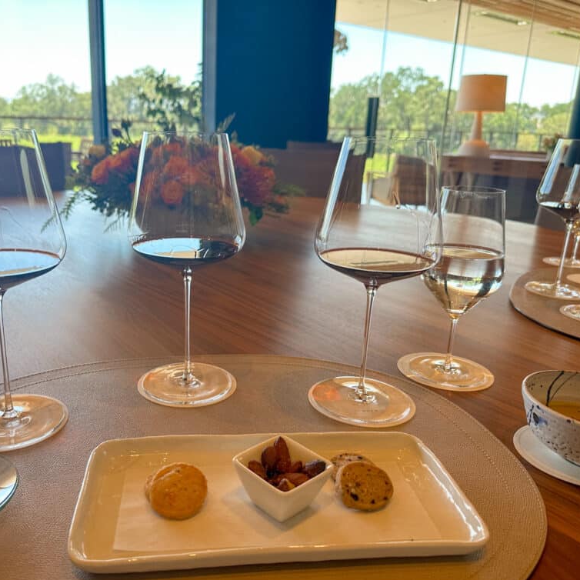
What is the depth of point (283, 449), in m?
0.526
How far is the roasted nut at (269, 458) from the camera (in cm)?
52.1
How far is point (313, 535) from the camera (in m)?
0.470
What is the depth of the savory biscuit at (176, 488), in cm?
48.1
